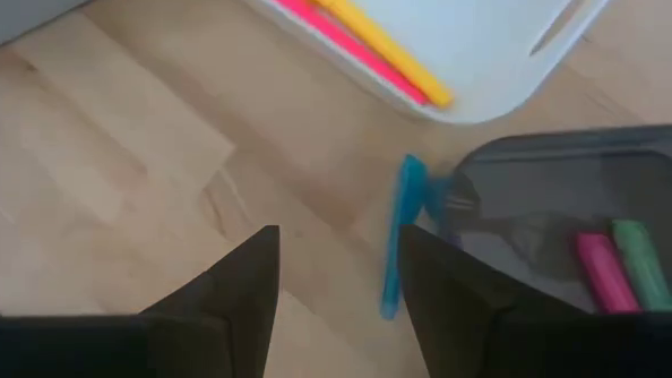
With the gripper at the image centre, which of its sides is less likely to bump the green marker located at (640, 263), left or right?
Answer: left
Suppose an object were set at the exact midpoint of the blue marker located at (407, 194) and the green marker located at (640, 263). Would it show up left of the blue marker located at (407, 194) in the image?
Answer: no
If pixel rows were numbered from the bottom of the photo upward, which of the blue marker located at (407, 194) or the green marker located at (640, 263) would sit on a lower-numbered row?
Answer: the green marker
